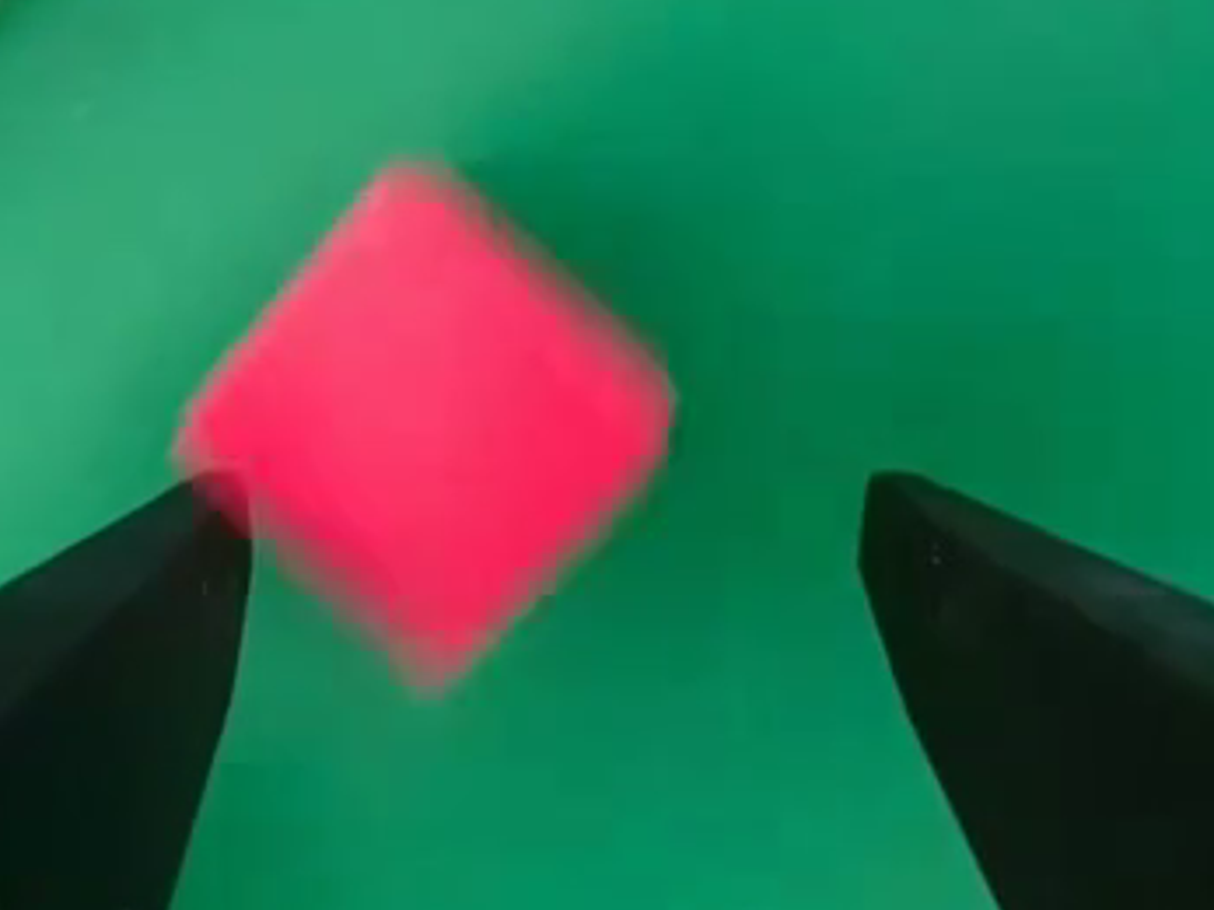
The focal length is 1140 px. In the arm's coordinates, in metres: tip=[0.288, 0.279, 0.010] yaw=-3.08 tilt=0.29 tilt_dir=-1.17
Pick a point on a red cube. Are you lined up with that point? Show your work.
Red cube: pixel (428, 418)
Spot straight below the gripper: (558, 538)
Gap right in the picture: about -0.011 m
Gap up in the picture: about 0.013 m
Picture right, in the arm's axes = (cos(yaw), sin(yaw)) = (cos(-3.08), sin(-3.08)) = (-0.998, -0.062)
Picture up, in the arm's axes = (-sin(yaw), cos(yaw)) = (0.062, -0.998)
Move = gap right * picture right + gap up * picture up = -0.011 * (-0.998, -0.062) + 0.013 * (0.062, -0.998) = (0.012, -0.012) m
Target = tip + move = (0.288, 0.279) + (0.012, -0.012) = (0.300, 0.267) m
Length of the move = sqrt(0.012^2 + (-0.012)^2) = 0.017 m
Lined up (within 0.02 m)? 0.017 < 0.02, so yes
